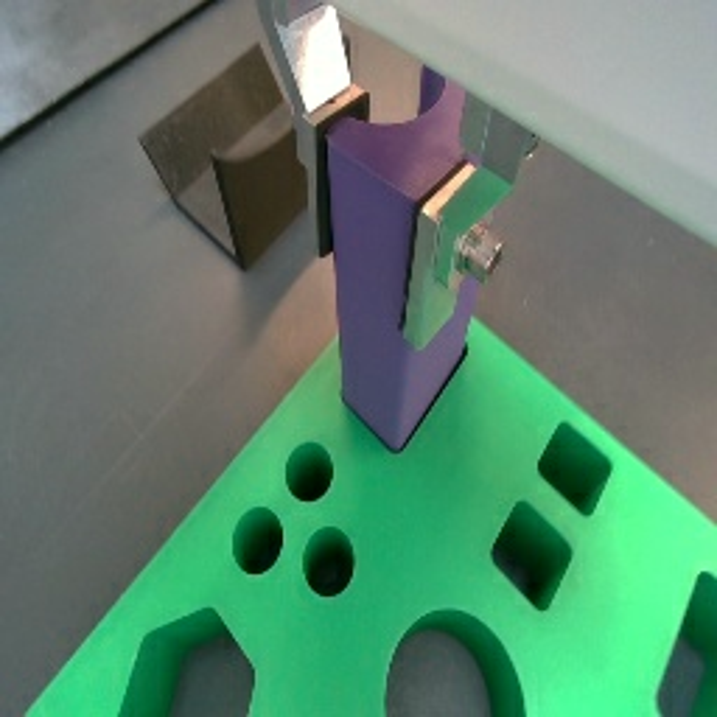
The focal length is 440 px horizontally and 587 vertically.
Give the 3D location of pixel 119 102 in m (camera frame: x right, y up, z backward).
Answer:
(-0.210, 0.177, -0.394)

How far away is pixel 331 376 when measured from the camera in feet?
0.722

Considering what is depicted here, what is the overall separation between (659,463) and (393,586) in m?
0.182

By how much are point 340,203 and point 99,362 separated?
22.0 cm

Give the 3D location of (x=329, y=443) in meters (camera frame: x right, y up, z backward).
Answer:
(-0.010, -0.029, -0.205)

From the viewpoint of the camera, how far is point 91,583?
22.8cm

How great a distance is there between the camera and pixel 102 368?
281 mm

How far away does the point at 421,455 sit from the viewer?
0.666 ft

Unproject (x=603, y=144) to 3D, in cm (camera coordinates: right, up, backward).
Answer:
(3.7, 2.4, -6.4)

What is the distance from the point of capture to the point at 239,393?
0.273m

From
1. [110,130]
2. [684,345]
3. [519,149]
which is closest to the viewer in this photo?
[519,149]

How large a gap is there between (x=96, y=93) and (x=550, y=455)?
1.439 feet

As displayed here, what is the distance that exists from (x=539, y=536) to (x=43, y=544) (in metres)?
0.256

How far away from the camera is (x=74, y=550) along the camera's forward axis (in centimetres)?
23.4

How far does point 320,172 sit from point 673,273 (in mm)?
301

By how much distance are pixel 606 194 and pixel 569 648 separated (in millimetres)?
280

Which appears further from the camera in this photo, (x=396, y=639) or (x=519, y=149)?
(x=396, y=639)

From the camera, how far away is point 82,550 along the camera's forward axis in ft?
0.769

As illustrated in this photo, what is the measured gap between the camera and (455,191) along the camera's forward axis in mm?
111

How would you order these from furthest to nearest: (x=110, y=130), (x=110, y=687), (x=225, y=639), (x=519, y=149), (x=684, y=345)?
(x=110, y=130) → (x=684, y=345) → (x=225, y=639) → (x=110, y=687) → (x=519, y=149)

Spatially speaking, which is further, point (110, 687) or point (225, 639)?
point (225, 639)

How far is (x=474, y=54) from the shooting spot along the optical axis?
0.235ft

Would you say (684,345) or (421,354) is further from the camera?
(684,345)
